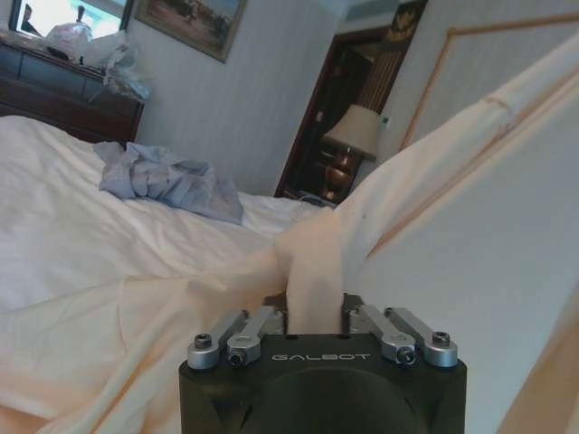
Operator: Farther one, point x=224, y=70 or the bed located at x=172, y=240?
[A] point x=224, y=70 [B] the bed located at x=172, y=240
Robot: A
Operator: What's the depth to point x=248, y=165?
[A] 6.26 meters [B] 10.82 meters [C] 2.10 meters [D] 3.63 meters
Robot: D
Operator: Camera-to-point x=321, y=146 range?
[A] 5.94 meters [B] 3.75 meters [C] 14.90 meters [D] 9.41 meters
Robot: B
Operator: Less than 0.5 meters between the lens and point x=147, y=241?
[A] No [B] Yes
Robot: A
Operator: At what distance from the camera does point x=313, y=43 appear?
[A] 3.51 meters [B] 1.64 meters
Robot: A
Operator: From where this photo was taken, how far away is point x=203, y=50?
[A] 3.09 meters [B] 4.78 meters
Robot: A
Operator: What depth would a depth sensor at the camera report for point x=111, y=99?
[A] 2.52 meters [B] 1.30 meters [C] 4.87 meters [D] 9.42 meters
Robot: A
